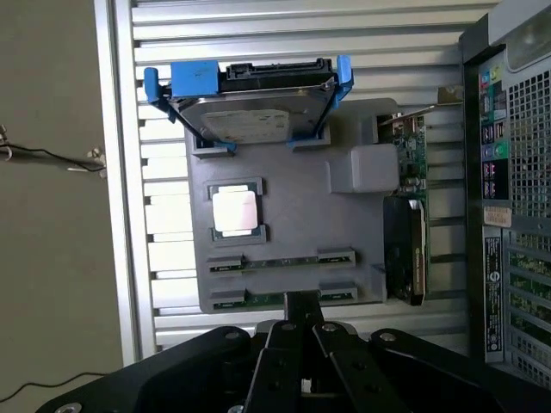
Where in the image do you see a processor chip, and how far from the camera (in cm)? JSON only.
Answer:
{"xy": [234, 212], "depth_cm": 33.1}

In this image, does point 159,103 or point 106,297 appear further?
point 106,297

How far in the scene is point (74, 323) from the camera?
49.65 inches

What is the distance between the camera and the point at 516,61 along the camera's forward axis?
283 millimetres

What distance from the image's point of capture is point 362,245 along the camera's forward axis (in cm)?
34.7

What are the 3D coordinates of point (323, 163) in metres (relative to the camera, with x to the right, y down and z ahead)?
(0.049, -0.047, 0.345)

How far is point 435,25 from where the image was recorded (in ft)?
1.143

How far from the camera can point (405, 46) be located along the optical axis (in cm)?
35.0

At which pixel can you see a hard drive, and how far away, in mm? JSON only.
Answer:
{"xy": [250, 121], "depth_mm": 248}

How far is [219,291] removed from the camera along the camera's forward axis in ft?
1.148

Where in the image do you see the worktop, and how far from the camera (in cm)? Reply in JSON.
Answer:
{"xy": [164, 232], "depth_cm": 35.5}

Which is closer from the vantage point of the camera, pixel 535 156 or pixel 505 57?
pixel 535 156

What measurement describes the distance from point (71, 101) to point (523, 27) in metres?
1.381

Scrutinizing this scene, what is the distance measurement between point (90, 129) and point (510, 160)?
1318 mm

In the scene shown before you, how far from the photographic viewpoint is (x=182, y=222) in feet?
1.162

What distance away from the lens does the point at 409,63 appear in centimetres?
35.0

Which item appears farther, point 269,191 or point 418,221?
point 269,191

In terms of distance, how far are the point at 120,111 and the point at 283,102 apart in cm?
22.5

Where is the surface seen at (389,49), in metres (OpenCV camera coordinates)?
(0.119, -0.168, 0.350)

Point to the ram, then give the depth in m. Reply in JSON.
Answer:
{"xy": [259, 300], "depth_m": 0.336}

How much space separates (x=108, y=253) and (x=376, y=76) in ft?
3.859

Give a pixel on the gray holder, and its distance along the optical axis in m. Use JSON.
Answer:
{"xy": [293, 215], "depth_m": 0.347}
